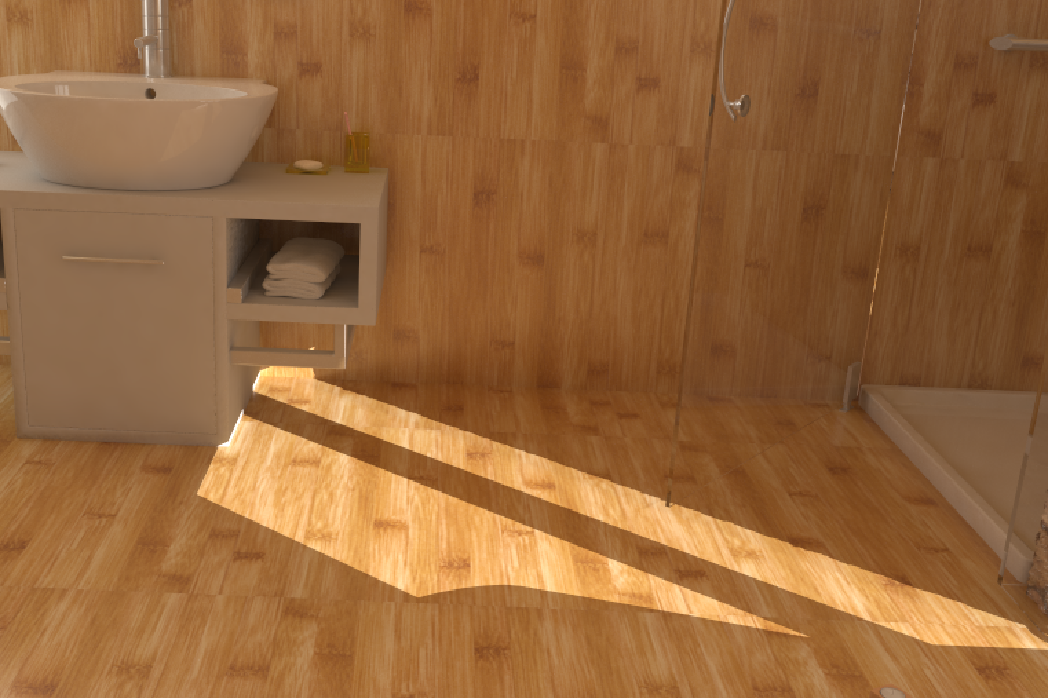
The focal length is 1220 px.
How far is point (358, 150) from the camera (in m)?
2.969
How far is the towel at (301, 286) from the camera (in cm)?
283.3
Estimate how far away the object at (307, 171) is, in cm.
298.4
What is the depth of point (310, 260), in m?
2.805
